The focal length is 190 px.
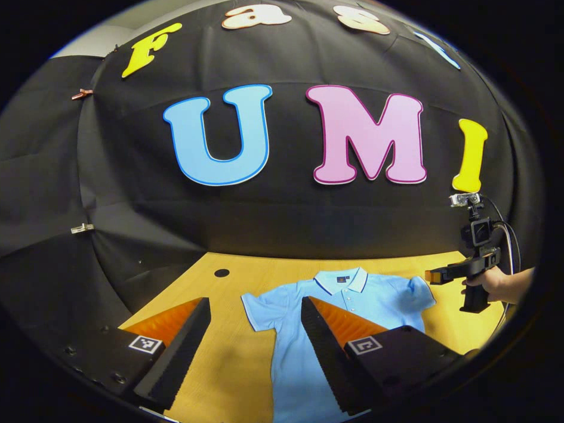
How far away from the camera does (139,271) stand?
0.59 meters

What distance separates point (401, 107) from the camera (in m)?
0.39

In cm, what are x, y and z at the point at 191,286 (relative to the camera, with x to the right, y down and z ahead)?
(-27.2, 26.2, 50.7)

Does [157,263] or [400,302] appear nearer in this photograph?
[400,302]

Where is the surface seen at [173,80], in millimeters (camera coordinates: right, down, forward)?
(-331, -486, 404)

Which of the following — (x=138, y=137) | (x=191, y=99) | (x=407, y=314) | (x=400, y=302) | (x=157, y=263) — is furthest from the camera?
(x=157, y=263)

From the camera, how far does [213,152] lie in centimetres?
48.6

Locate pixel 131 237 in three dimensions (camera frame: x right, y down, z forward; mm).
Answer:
(-565, 110, 563)

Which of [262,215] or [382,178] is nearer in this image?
[382,178]

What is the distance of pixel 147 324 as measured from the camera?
7.8cm

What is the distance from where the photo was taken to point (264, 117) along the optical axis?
17.34 inches

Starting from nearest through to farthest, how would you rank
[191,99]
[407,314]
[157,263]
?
1. [407,314]
2. [191,99]
3. [157,263]

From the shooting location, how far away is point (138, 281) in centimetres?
58.7

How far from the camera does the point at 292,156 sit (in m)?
0.48

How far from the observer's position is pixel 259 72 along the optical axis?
1.296 ft

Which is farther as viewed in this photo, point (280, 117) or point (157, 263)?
point (157, 263)

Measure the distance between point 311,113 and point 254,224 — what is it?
405 millimetres

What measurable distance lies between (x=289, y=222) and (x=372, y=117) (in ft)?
1.38

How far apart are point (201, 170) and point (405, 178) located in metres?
0.59

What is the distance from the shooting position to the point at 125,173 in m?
0.53

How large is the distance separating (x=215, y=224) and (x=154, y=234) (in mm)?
262

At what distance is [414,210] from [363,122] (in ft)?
1.11

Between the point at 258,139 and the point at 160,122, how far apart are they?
33.5 centimetres
